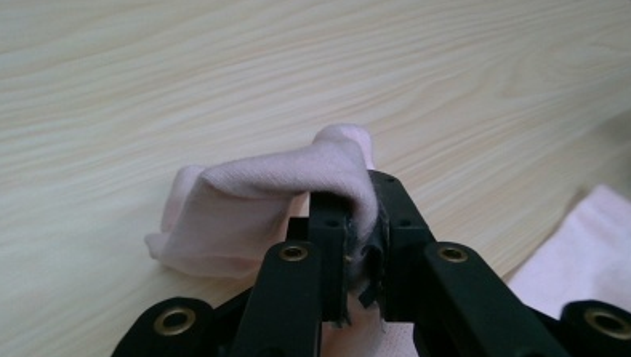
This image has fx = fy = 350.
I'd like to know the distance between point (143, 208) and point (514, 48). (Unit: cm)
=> 30.4 centimeters
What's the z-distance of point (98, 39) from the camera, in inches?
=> 7.3 inches
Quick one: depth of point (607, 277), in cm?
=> 20.8 centimeters
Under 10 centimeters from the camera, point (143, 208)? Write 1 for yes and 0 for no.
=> 0
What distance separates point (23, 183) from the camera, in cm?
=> 14.6 centimeters
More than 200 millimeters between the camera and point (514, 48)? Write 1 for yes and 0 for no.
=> 1
